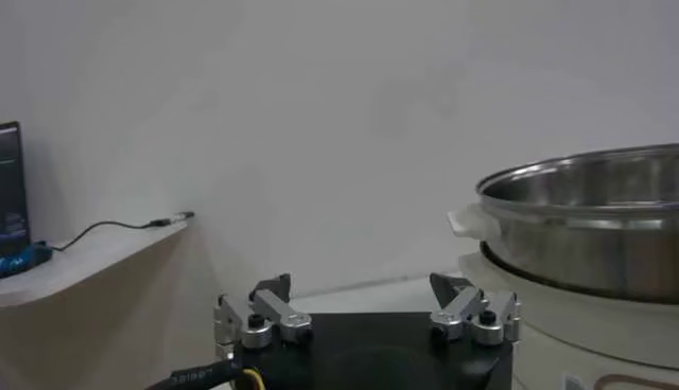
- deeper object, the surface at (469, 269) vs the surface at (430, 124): the surface at (430, 124)
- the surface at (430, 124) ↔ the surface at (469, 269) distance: 13.5 in
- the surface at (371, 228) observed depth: 27.4 in
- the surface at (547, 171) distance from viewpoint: 18.5 in
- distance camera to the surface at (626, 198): 17.6 in
